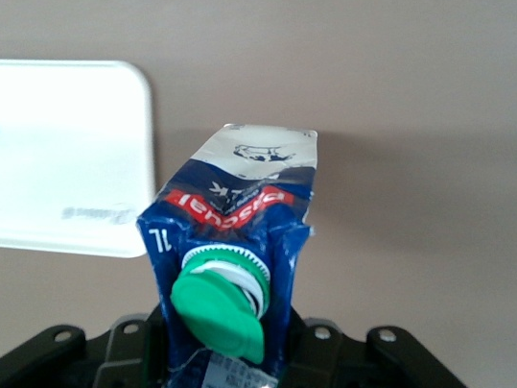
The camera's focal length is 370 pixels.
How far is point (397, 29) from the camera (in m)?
0.339
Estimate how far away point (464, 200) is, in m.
0.372
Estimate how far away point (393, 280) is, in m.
0.404
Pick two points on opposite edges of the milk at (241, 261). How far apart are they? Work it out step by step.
Real size ≈ 4.3 cm
Edges: (149, 254), (294, 266)
Size in pixels = √((294 − 149)² + (266 − 254)²) = 145 px
